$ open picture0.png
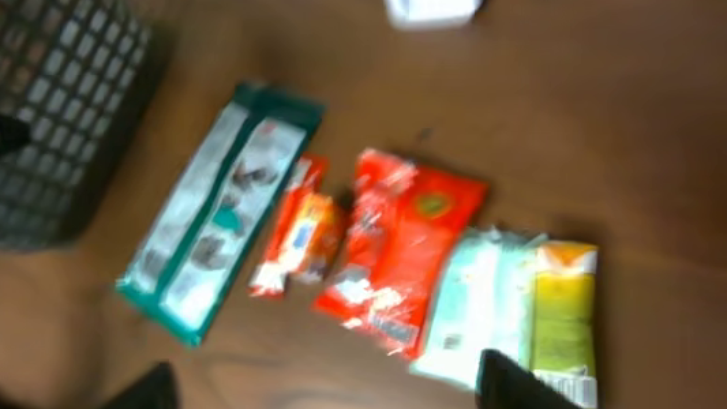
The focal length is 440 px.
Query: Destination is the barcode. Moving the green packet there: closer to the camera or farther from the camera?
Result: closer
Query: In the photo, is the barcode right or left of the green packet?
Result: right
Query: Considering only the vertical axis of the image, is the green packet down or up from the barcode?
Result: up
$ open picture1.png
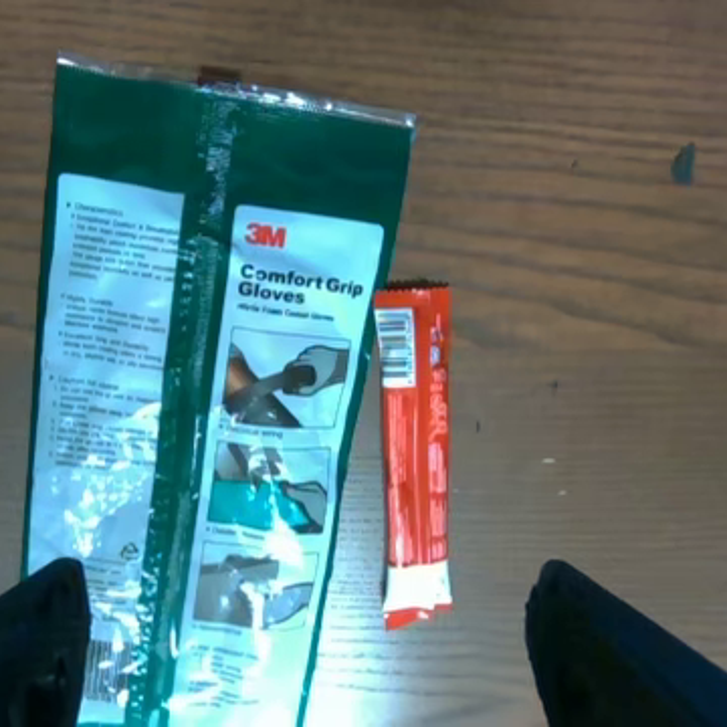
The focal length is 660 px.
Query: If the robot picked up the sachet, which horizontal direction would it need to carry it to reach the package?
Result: left
